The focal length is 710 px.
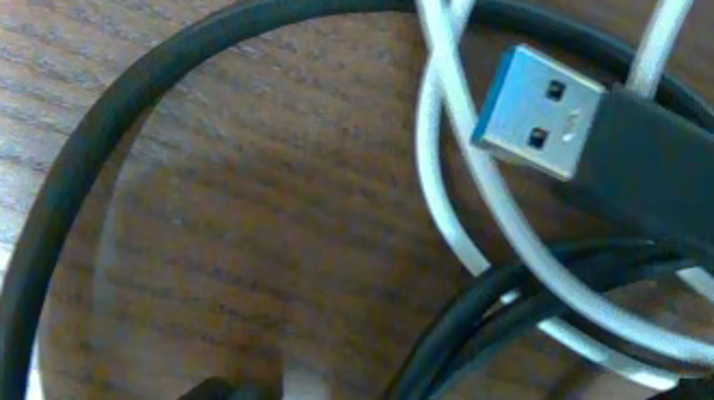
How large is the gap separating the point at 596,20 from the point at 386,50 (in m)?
0.031

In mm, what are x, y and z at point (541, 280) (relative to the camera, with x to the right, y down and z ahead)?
(26, 11, 98)

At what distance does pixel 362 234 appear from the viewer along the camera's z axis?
0.099 m

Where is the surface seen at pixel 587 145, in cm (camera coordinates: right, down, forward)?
(2.9, -0.7, 8.6)

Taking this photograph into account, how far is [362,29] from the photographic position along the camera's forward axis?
0.095 metres

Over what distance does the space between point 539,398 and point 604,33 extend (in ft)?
0.183

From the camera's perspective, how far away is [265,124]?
9.6 cm

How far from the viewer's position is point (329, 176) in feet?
0.321

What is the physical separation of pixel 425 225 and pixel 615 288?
3.0 centimetres

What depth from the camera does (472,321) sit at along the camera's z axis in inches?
3.88

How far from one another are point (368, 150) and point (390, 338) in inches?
1.07

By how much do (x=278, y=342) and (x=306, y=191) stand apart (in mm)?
22

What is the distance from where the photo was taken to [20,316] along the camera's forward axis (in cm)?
9.5

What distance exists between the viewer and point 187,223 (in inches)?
3.84

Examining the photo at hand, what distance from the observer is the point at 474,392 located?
105 millimetres

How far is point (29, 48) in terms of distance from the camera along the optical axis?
0.093 metres

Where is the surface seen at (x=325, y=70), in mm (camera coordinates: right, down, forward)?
(-4, -17, 96)

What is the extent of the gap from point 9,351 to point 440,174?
5.9 centimetres
